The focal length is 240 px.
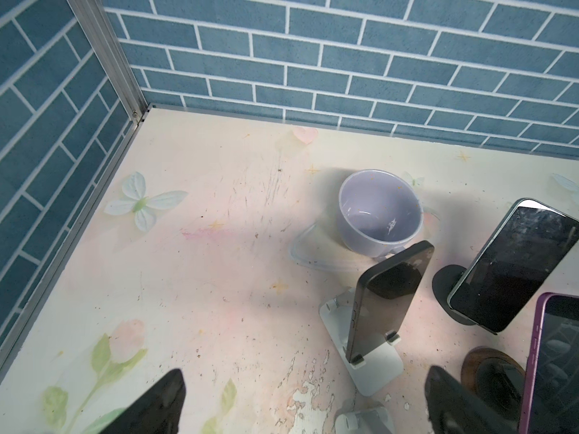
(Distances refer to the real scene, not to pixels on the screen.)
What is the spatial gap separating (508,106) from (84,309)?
792mm

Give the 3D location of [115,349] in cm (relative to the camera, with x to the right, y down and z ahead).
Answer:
(-20.8, 14.9, 29.3)

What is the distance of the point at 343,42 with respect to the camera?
0.441m

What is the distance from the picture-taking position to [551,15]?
0.374m

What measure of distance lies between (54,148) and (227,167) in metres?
0.250

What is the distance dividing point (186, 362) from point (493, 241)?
388 millimetres

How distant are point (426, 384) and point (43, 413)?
0.383 metres

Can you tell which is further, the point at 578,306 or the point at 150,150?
the point at 150,150

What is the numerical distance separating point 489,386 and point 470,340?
53mm

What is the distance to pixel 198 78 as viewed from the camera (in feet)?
1.711

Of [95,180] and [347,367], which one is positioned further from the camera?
[95,180]

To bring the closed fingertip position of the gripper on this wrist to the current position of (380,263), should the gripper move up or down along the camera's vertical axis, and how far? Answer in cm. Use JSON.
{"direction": "up", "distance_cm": 2.6}

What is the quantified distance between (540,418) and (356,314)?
0.643ft

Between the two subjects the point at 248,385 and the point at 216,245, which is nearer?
the point at 248,385

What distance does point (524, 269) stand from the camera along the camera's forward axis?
0.264m

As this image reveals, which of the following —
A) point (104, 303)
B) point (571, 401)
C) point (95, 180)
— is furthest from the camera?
point (95, 180)

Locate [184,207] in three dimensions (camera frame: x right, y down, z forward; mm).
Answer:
(-169, -12, 408)

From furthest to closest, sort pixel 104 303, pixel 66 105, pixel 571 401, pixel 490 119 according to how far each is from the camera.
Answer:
1. pixel 490 119
2. pixel 66 105
3. pixel 104 303
4. pixel 571 401

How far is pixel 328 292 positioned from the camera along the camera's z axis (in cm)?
33.8

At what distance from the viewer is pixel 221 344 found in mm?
298

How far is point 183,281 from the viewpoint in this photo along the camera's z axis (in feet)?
1.117

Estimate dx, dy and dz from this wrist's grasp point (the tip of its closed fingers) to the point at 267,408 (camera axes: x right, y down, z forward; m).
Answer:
(-0.028, 0.145, 0.173)

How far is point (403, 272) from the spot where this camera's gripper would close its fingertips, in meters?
0.132

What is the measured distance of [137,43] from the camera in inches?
19.07

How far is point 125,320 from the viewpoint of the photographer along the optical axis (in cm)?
31.1

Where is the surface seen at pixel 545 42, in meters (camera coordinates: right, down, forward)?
(0.418, -0.265, 0.399)

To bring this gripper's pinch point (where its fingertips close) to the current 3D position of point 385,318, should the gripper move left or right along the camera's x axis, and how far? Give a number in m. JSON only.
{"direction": "right", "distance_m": 0.090}
